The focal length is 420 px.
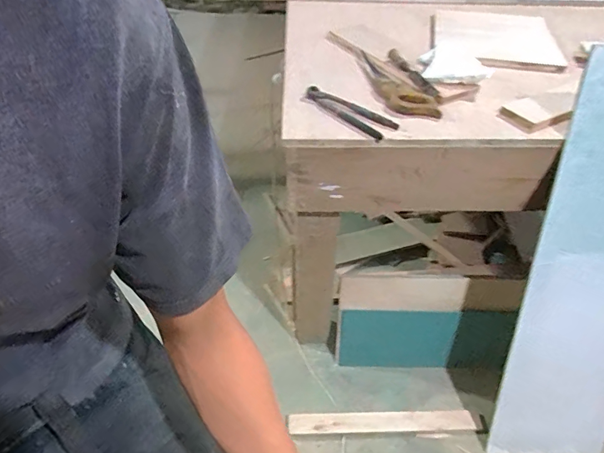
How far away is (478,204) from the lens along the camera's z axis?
0.91 metres

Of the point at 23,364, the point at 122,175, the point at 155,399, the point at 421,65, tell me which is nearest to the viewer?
the point at 122,175

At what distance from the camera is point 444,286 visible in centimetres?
124.2

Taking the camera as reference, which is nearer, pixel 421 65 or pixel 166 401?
pixel 166 401

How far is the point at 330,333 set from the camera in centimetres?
145.9

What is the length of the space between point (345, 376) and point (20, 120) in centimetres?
136.6

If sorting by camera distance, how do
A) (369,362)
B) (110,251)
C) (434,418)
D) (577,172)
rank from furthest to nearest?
(369,362), (434,418), (577,172), (110,251)

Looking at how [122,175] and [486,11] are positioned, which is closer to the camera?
[122,175]

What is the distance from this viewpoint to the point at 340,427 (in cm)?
126.2

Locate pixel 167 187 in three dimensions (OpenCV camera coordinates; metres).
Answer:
(-0.083, -0.024, 0.260)

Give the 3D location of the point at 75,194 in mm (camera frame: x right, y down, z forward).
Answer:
(-117, -17, 217)

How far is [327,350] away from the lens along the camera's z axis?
1.47m

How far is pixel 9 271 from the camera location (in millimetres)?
230

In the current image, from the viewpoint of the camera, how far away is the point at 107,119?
197 mm

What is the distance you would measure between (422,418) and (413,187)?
775 millimetres

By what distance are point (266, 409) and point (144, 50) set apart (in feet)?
1.10

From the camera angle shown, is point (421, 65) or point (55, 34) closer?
point (55, 34)

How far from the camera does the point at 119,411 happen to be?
507 millimetres

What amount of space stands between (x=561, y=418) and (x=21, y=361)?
4.399 feet

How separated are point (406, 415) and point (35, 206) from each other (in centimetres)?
129.4

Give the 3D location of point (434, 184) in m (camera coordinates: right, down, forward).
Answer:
(0.291, -0.093, 0.920)

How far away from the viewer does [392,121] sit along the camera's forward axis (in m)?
0.88

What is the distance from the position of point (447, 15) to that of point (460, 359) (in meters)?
1.14
